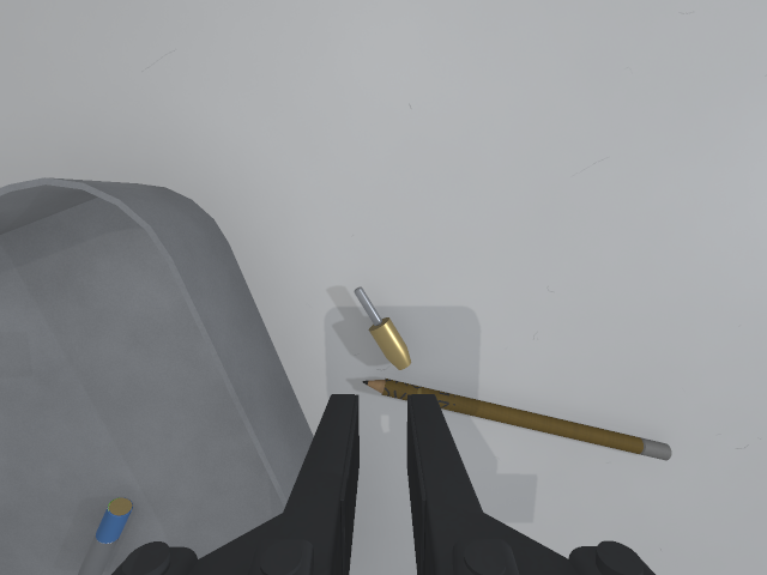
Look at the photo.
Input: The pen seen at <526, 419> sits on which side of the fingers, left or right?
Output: To grasp the pen seen at <526, 419>, the jaws have to slide right.
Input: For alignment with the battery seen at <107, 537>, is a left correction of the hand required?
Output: Yes
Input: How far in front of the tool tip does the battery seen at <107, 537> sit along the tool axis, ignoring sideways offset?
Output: Looking down the gripper's axis, the fingertips are behind the battery seen at <107, 537> by 7.3 centimeters.
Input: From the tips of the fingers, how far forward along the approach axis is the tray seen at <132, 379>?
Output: Along the gripper's pointing direction, the tray seen at <132, 379> lies ahead of the fingertips by 8.0 centimeters.
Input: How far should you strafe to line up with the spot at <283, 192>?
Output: In the left-right direction, the spot at <283, 192> is displaced from the claw by 4.1 centimeters left.
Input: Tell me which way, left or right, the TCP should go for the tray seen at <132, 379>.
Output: With the gripper as reference, the tray seen at <132, 379> sits to the left.
